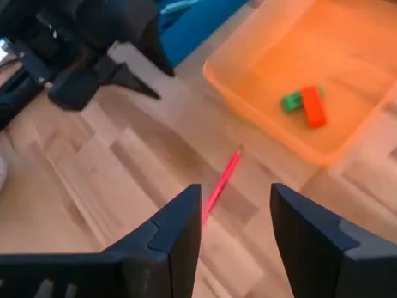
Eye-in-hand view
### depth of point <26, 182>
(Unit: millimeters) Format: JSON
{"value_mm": 460}

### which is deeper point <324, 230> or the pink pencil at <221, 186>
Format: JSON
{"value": "pink pencil at <221, 186>"}

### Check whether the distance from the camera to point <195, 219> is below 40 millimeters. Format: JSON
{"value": false}

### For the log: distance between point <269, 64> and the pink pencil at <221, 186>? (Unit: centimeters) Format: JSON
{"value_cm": 18.1}

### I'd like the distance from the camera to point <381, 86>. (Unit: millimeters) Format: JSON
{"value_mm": 313}

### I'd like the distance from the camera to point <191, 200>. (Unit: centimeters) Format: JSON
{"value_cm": 8.8}

